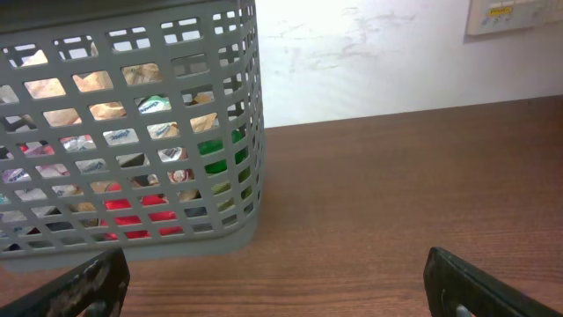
sideways offset of the basket @ <132, 133> from fingertips (centimeters; positive means right)	-12.2
gripper approach distance the basket @ <132, 133> (centimeters)	15.0
